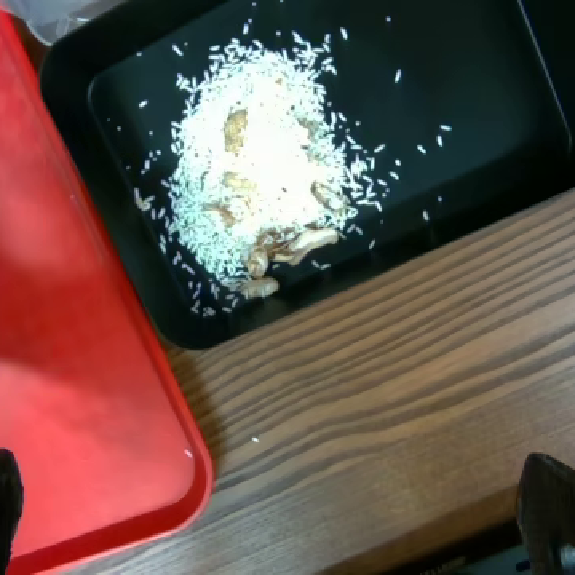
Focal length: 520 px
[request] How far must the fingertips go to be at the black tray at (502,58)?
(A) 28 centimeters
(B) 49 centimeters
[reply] A
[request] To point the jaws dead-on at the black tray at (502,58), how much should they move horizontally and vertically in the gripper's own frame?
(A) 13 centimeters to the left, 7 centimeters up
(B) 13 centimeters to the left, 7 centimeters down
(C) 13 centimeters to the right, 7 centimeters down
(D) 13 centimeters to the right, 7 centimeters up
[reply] D
